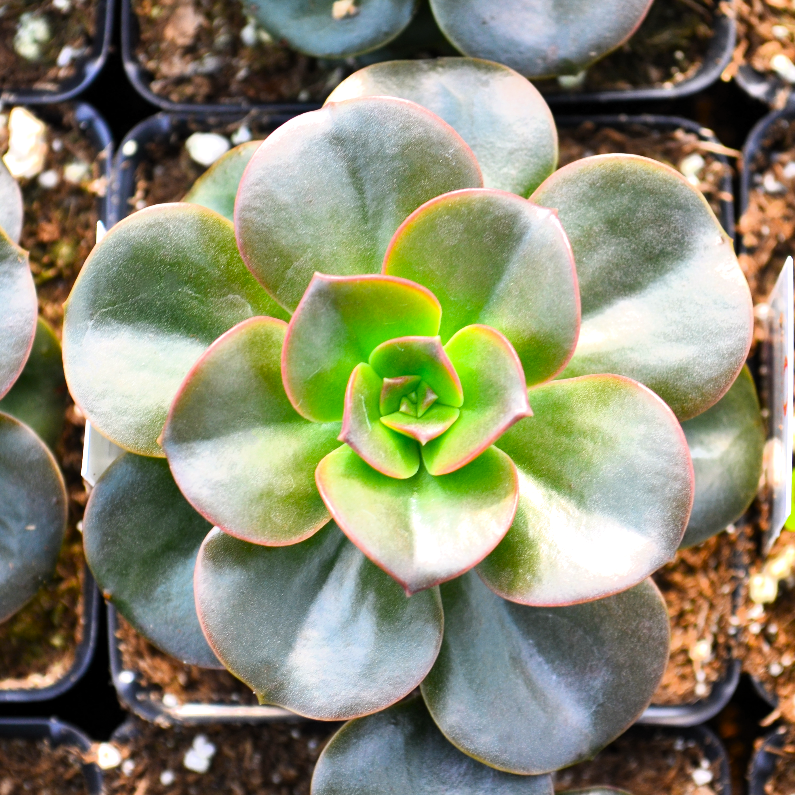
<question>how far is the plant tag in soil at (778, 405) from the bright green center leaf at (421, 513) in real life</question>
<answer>The bright green center leaf at (421, 513) and the plant tag in soil at (778, 405) are 7.7 cm apart.</answer>
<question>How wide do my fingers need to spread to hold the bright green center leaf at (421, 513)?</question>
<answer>The bright green center leaf at (421, 513) measures 2.4 cm across.</answer>
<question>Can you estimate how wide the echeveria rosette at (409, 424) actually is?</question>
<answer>A grasp on the echeveria rosette at (409, 424) requires a jaw opening of about 9.2 cm.</answer>
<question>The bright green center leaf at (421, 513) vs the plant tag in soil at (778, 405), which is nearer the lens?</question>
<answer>Measured from the camera, the closer of the bright green center leaf at (421, 513) and the plant tag in soil at (778, 405) is the bright green center leaf.</answer>
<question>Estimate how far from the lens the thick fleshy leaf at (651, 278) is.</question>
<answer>The thick fleshy leaf at (651, 278) sits 17.4 cm from the camera.</answer>
